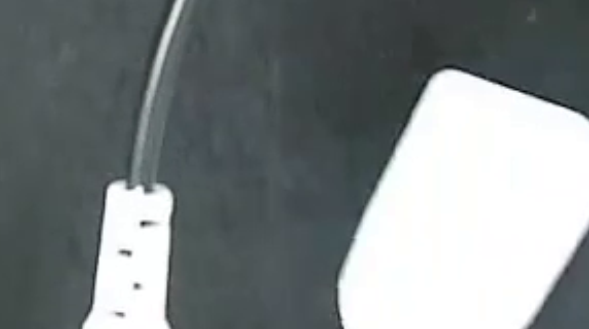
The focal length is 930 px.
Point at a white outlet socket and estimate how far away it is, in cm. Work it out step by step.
Location: (480, 231)
Edges: (371, 197), (553, 288)
Span in the image = √((553 − 371)² + (288 − 197)²) = 203 px
Physical span ≈ 3.4 cm
Distance = focal length × physical span ÷ span in the image = 930 × 3.4 ÷ 203 = 15.6 cm
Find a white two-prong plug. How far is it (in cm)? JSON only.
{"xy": [128, 276], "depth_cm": 13.3}
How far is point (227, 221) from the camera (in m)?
0.182
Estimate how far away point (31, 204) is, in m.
0.185
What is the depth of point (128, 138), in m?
0.178
